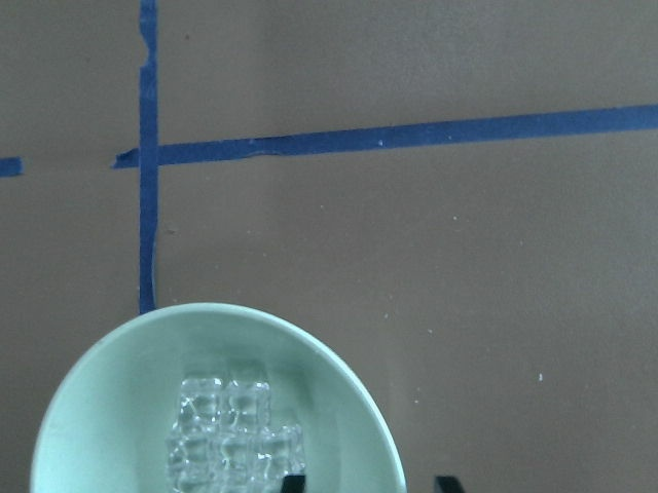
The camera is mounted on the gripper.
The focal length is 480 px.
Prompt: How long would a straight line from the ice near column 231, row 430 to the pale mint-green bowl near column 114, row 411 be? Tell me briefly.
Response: Just about 5 cm.

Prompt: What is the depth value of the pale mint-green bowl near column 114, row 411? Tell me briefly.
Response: Maybe 19 cm.

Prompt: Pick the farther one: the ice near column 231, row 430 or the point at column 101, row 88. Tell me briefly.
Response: The farther one is the point at column 101, row 88.

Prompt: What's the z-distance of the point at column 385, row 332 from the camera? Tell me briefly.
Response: It's roughly 21 cm from the lens.

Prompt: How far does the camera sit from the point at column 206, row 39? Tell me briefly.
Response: About 23 cm.

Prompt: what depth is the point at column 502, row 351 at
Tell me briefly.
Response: Looks like 20 cm.

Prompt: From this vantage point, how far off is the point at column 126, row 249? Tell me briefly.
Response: 23 cm or so.

